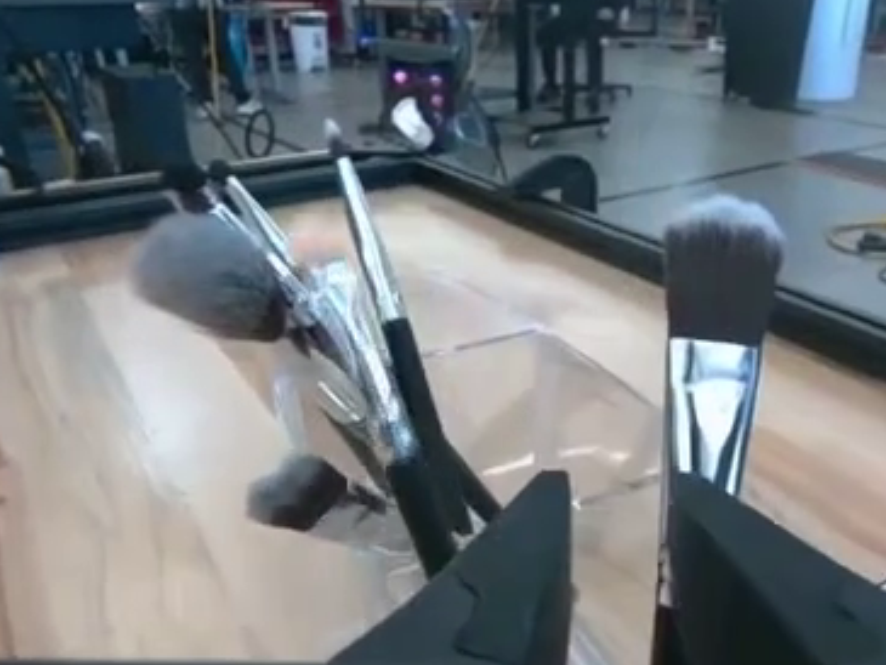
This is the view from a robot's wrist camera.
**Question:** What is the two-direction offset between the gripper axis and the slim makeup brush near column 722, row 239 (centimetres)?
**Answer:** Right 2.0 cm / up 2.8 cm

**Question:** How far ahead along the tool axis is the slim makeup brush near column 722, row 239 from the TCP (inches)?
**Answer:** 1.5 in

